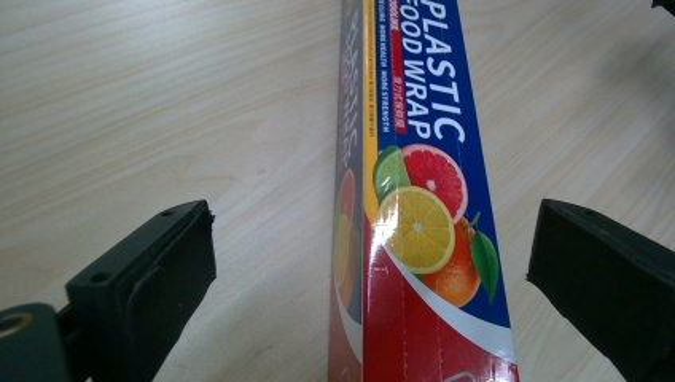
**Question:** When you look at this picture and think about how far things are from the camera, which would you say is nearer, pixel x=618, y=166 or pixel x=218, y=341?
**Answer:** pixel x=218, y=341

**Question:** What's nearer the camera in this picture, pixel x=121, y=148 or pixel x=390, y=226?
**Answer:** pixel x=390, y=226

**Question:** How far away does pixel x=378, y=97 sit from the point where this was shot?
**Answer:** 13.8 cm

